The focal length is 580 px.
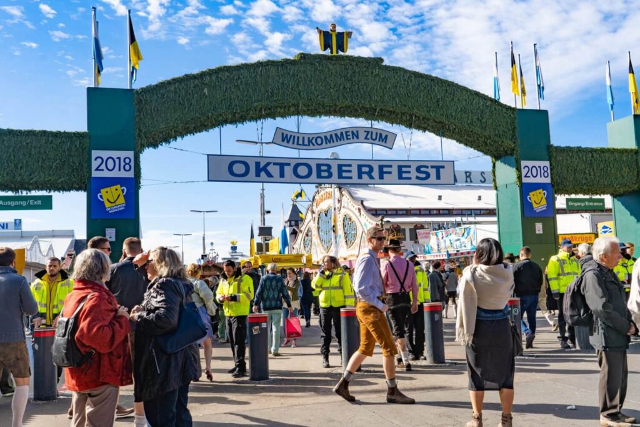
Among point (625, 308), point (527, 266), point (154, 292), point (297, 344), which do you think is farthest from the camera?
point (297, 344)

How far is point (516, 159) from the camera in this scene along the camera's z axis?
1792 centimetres

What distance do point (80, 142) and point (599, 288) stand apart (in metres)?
12.3

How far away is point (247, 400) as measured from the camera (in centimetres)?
738

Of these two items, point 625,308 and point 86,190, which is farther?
point 86,190

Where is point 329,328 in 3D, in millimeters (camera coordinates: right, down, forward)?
(174, 2069, 10383)

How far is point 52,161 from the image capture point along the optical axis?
13.9m

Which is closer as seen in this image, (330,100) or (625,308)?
(625,308)

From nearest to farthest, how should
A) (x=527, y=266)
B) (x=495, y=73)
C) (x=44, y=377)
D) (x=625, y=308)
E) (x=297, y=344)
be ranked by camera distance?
(x=625, y=308), (x=44, y=377), (x=527, y=266), (x=297, y=344), (x=495, y=73)

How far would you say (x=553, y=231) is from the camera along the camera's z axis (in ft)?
59.2

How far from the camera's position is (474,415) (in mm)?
5320

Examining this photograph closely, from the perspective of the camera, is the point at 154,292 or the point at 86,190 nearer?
the point at 154,292

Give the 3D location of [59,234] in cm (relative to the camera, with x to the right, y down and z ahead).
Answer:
(-1912, 151, 4228)

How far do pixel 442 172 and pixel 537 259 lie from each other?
158 inches

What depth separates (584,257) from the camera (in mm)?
7613

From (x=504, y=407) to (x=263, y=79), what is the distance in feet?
39.6

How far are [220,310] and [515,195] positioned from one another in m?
9.64

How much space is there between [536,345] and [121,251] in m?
9.72

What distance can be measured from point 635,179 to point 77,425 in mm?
19767

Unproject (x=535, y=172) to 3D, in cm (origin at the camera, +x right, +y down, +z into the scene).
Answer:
(674, -127, 1802)

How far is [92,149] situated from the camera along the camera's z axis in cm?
1403

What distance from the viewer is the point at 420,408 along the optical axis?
646 cm

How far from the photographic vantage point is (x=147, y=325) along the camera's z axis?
4418 millimetres
